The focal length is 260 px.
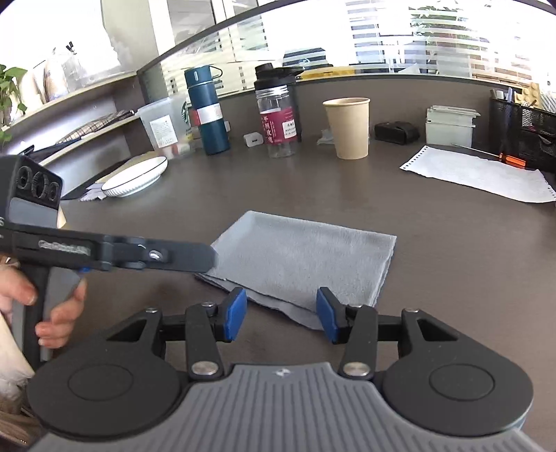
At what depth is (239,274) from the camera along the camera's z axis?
0.210m

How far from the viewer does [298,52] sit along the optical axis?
48.8cm

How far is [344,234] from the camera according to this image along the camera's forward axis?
227mm

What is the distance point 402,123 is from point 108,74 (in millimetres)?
1008

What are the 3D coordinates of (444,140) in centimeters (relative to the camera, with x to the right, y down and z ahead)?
(30.3, -16.7, 38.6)

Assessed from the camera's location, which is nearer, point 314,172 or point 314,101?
point 314,172

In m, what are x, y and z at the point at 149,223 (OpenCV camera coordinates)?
(-0.191, -0.010, 0.341)

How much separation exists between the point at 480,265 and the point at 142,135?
113.8 centimetres

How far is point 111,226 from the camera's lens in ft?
1.222

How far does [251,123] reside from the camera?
2.121 feet

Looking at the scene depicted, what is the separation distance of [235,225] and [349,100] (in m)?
0.294

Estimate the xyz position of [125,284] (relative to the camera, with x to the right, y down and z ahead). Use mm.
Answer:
(-162, 56, 230)

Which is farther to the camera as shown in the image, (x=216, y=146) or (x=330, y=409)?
(x=216, y=146)

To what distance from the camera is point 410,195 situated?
0.267 metres

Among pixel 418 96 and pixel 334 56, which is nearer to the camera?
pixel 418 96

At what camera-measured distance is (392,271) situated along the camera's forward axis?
180mm

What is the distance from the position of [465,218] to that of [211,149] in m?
0.558

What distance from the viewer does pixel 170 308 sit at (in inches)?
7.52

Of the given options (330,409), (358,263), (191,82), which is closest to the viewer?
(330,409)

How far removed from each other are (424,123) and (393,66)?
0.134 meters

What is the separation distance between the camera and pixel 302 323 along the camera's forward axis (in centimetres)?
15.8

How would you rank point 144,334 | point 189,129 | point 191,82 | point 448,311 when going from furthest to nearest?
point 189,129 > point 191,82 > point 448,311 > point 144,334

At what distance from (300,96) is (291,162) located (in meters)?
0.224
